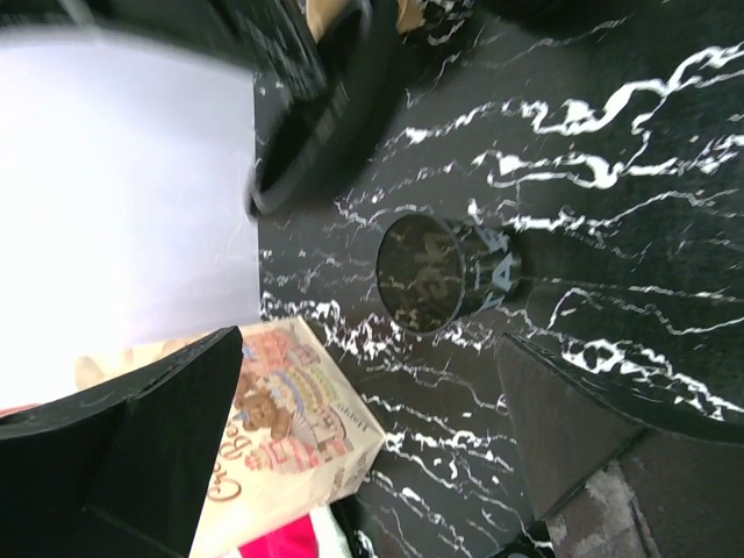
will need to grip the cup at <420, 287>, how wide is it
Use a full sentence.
The cup at <420, 287> measures 7.4 centimeters across.
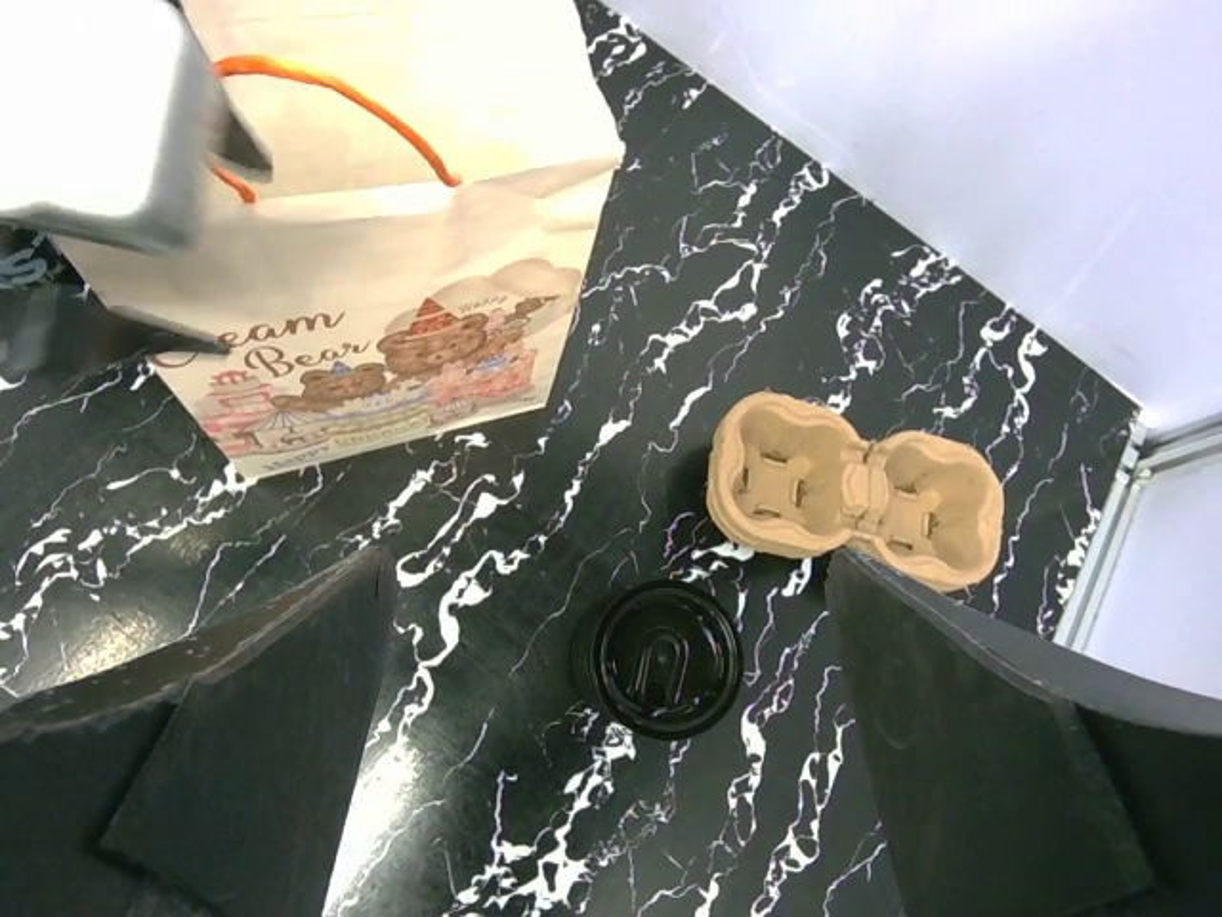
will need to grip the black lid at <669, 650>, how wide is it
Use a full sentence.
The black lid at <669, 650> measures 8.7 centimeters across.
